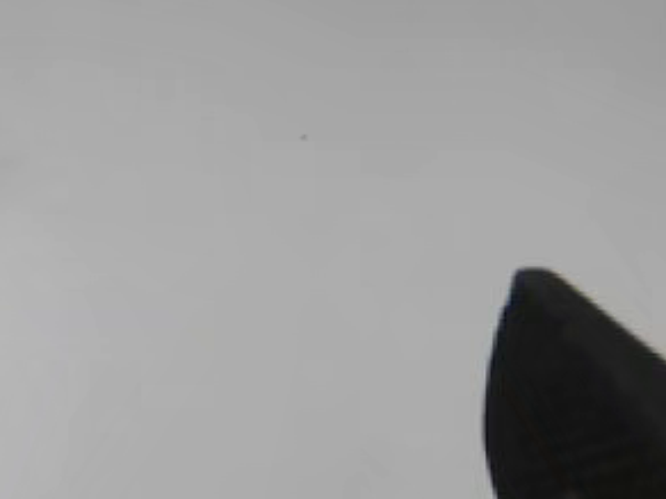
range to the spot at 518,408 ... 11.7 cm
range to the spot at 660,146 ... 42.2 cm
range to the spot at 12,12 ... 41.0 cm
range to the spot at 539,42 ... 43.6 cm
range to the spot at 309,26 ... 42.5 cm
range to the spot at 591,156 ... 41.7 cm
